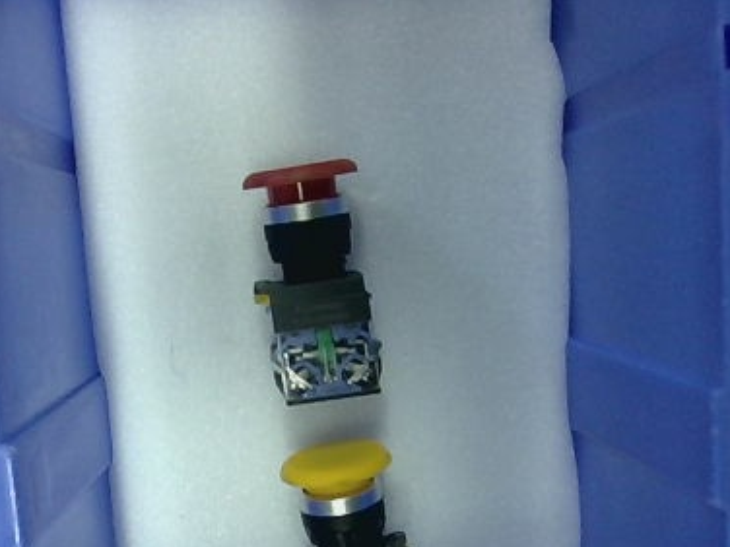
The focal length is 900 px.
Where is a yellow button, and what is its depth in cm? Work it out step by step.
Pixel: (334, 470)
Opposite edges: (283, 480), (390, 459)
Size in pixels = √((390 − 283)² + (480 − 459)²) = 109 px
Real size ≈ 3.7 cm
Distance = focal length × real size ÷ size in pixels = 900 × 3.7 ÷ 109 = 30.6 cm
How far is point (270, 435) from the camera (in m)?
0.332
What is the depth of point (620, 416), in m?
0.281
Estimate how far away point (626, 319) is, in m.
0.274
